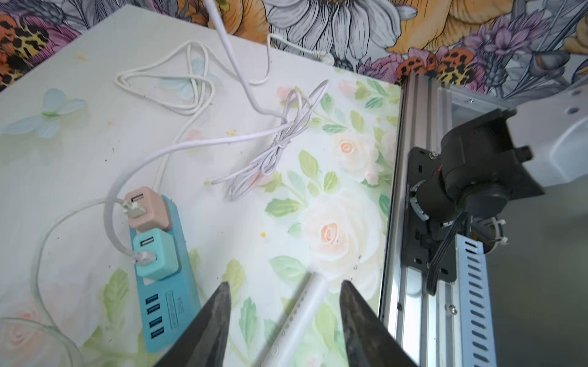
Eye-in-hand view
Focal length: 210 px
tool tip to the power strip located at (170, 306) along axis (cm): 7.7
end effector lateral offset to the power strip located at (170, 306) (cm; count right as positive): -12.6
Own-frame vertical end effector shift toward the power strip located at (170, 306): down
